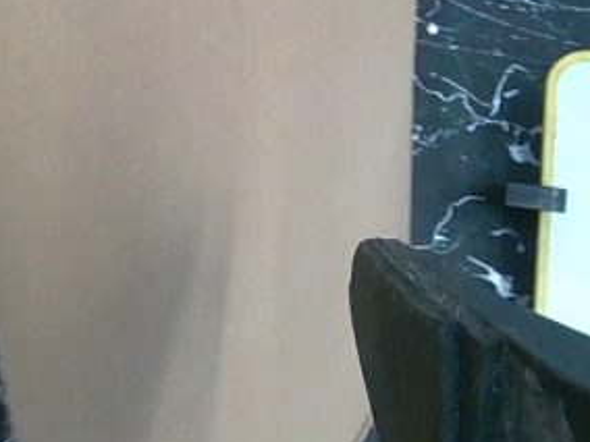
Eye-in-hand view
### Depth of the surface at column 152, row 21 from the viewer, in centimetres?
Somewhere near 15.0 cm.

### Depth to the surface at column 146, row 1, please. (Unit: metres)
Close to 0.147 m.

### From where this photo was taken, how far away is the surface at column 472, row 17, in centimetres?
Roughly 49.1 cm.

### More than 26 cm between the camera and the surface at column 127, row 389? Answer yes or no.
no

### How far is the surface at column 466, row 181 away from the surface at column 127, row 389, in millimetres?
344 mm

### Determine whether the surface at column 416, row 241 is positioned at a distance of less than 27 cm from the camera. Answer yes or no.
no

